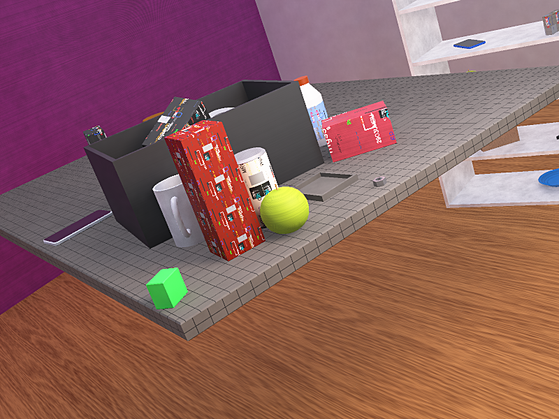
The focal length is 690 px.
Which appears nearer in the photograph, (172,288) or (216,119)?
(172,288)

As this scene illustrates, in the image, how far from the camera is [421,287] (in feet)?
7.812

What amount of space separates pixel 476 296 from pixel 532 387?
0.498 meters

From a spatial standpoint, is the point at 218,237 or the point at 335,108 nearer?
the point at 218,237

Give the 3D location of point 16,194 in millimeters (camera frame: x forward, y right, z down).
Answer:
(2047, -786, -45)

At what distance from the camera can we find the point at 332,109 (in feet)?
5.669

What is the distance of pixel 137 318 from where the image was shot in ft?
9.521

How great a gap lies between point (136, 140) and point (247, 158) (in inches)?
16.65

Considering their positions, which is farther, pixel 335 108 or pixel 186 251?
pixel 335 108

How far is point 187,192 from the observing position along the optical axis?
1.068 metres

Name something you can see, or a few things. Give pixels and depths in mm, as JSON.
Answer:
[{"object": "phone", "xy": [77, 228], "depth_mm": 1466}, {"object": "box", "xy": [358, 131], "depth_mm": 1309}, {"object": "nut", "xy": [379, 181], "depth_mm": 1131}, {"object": "tray", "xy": [325, 185], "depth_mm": 1219}]

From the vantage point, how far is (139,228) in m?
1.226

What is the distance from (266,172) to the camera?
1.105 metres

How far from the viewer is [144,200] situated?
1.201 metres

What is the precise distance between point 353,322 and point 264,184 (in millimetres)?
1309

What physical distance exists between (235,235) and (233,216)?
3.0cm

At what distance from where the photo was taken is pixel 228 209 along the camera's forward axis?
3.407 ft

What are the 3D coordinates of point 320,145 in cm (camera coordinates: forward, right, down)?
(146.3, 8.7, -13.6)
